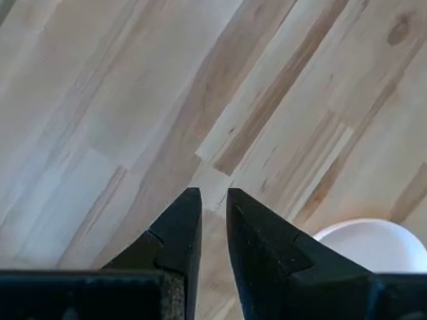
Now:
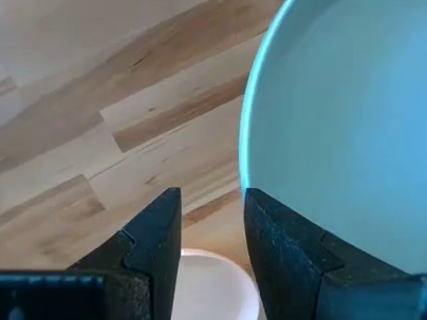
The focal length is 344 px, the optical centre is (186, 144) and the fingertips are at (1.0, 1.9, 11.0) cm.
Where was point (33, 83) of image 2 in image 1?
[138, 159]
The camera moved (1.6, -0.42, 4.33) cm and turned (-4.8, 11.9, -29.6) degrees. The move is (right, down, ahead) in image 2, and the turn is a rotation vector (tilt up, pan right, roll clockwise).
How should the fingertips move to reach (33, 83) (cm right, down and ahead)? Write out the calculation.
In image 1: (138, 159)
Lens distortion: small
With the camera's turn undone = (138, 159) rotated by (4.8, -11.9, 29.6) degrees = (71, 85)
Parallax in x = 71 - 33 = 38 px
Pixels from centre = 71 - 186 = -115 px
Depth = (focal length * move right - pixels from centre * move ahead) / parallax = (344 * 1.6 - (-115) * 4.33) / 38 = (550.4 - (-497.95)) / 38 = 1048.35 / 38 = 27.6 cm
Right of the camera = (x - centre x) * depth / focal length = (33 - 186) * 27.6 / 344 = -12.3 cm
Down from the camera = (y - centre y) * depth / focal length = (83 - 144) * 27.6 / 344 = -4.9 cm
From the fingertips = (right, down, depth) - fingertips = (-12.3, -4.9, 27.6) - (1.0, 1.9, 11.0) = (-13.3, -6.8, 16.6) cm
Would closing now pinch that exact spot? no
